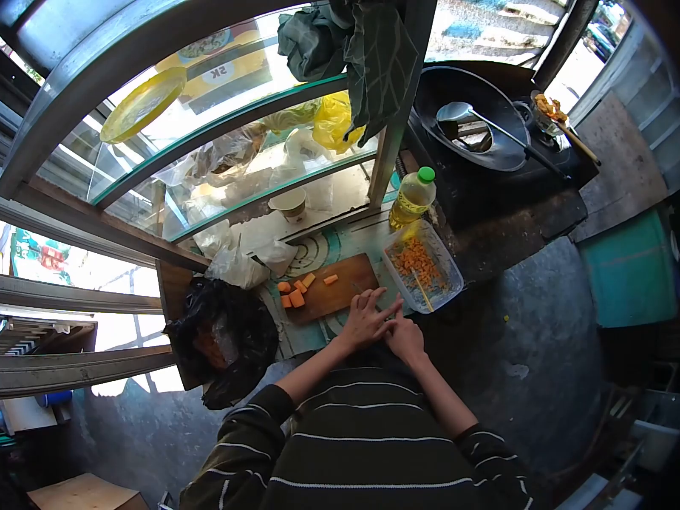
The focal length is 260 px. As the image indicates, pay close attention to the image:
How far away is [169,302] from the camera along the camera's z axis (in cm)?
47.9

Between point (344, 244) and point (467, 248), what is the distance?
33.0cm

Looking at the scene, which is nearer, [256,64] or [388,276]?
[256,64]

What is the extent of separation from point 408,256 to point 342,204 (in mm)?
210

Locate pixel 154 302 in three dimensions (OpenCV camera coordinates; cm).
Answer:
(-42.2, 10.7, 48.3)

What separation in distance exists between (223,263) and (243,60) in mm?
410

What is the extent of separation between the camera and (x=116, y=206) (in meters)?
0.478

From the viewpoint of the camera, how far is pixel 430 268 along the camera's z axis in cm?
63.9

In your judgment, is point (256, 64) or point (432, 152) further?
point (432, 152)

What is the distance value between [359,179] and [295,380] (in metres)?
0.501

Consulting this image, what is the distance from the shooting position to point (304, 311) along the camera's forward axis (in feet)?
1.995

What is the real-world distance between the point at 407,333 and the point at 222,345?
0.376 m

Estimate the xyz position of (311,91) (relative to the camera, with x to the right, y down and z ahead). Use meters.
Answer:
(-0.031, -0.202, 0.276)

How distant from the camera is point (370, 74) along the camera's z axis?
0.197 meters

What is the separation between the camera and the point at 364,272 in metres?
0.638

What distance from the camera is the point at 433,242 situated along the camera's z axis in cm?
60.3

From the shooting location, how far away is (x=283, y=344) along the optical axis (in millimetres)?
607

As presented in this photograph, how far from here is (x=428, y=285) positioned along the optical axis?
63.0 cm

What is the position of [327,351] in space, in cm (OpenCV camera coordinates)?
(-2.0, 17.4, 44.9)

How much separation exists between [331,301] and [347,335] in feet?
0.460
